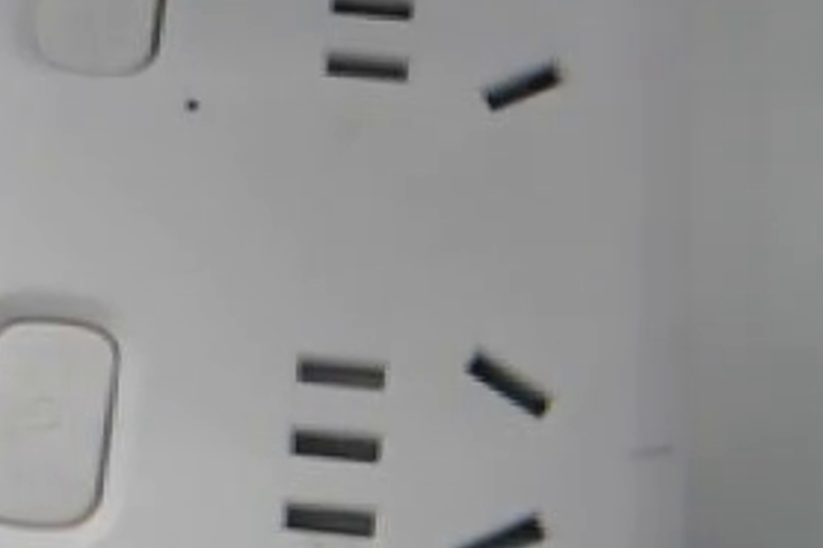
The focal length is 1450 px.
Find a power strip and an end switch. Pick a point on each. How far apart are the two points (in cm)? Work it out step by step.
Power strip: pixel (279, 294), depth: about 11.0 cm
End switch: pixel (42, 419), depth: about 10.8 cm
Difference across the image: about 2.0 cm
Depth difference = 11.0 - 10.8 = 0.2 cm
Straight-line distance = sqrt(difference across the image^2 + depth difference^2) = sqrt(2.0^2 + 0.2^2) = 2.0 cm
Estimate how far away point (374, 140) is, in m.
0.11
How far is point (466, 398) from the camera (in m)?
0.11
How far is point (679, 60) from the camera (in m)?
0.12
